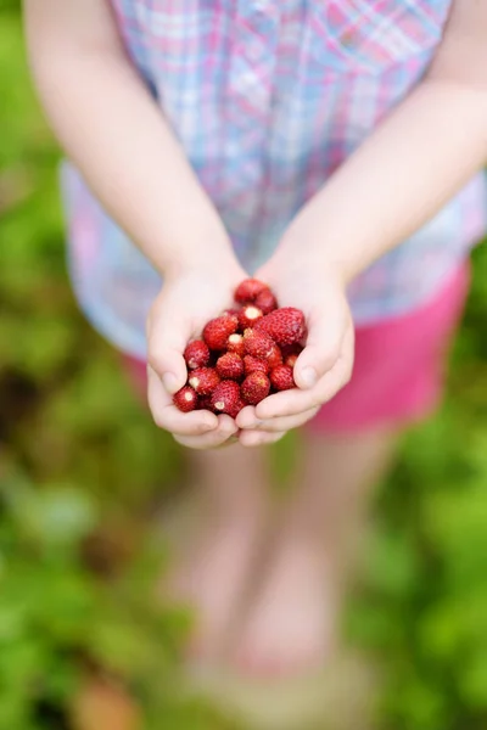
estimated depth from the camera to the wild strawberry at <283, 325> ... 60.2cm
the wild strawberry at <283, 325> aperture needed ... 1.6cm
